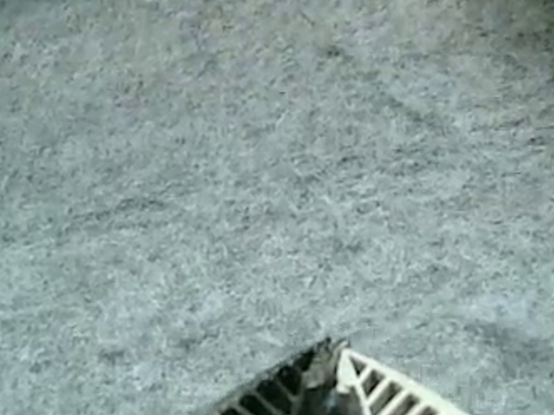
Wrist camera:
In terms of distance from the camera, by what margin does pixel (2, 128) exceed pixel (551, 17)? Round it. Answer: 8 cm behind.
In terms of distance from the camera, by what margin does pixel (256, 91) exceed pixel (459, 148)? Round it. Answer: 4 cm behind.
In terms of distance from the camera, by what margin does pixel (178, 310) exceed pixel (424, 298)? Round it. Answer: 3 cm behind.
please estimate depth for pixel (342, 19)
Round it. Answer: Roughly 24 cm from the viewpoint.
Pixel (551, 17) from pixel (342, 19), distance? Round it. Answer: 7 cm
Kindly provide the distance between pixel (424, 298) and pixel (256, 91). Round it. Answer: Best guess: 9 cm.
